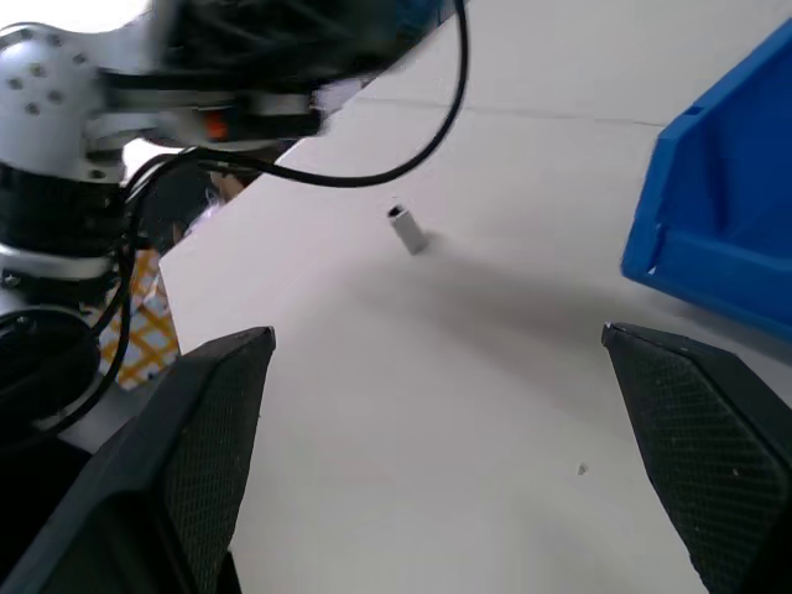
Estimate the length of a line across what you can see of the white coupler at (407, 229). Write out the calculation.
Real size ≈ 4.0 cm
Edges: (391, 206), (422, 250)
Apparent size = √((422 - 391)² + (250 - 206)²) = 54 px
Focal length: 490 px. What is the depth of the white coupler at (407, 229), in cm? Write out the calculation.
Depth = focal length · real size / apparent size = 490 · 4.0 / 54 = 36.3 cm
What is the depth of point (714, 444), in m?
0.07
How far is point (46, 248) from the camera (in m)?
0.25
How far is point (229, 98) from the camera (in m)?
0.19
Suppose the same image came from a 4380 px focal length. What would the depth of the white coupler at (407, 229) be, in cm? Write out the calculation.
Depth = focal length · real size / apparent size = 4380 · 4.0 / 54 = 324.4 cm
